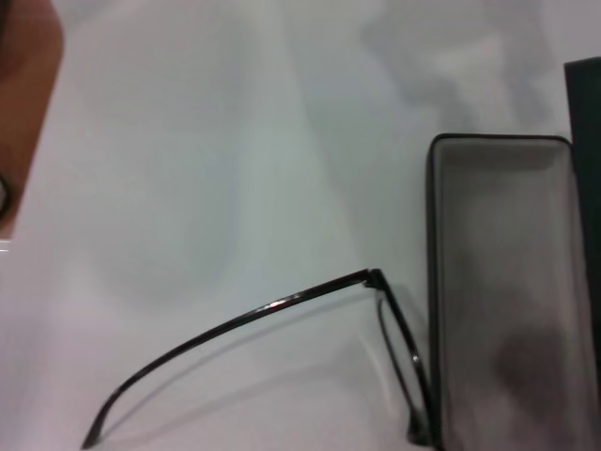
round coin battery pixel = Round coin battery not found
